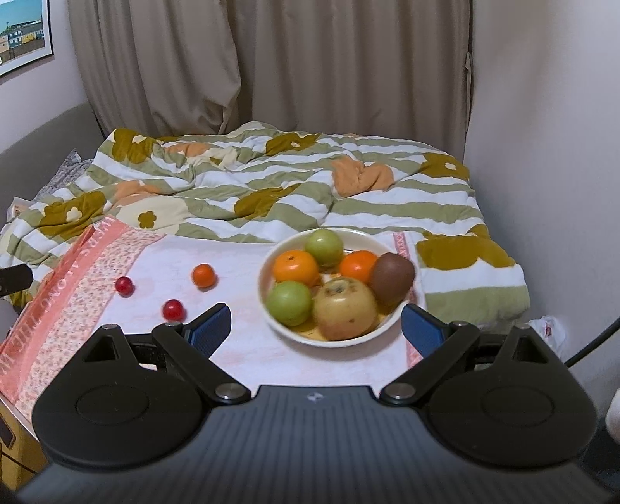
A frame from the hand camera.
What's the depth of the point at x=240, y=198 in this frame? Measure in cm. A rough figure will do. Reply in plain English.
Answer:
Roughly 92 centimetres from the viewpoint.
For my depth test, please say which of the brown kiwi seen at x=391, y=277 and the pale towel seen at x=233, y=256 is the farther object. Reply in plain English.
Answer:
The pale towel is more distant.
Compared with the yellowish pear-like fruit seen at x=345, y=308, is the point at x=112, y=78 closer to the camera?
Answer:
no
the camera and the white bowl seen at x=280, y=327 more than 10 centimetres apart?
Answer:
yes
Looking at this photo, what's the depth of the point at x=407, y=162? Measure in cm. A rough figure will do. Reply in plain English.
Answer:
Close to 102 centimetres.
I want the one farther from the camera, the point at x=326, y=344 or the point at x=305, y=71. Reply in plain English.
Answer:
The farther one is the point at x=305, y=71.
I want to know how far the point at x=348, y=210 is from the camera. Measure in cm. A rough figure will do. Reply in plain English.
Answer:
87 centimetres.
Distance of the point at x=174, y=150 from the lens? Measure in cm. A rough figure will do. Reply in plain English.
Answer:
Estimated at 110 centimetres.
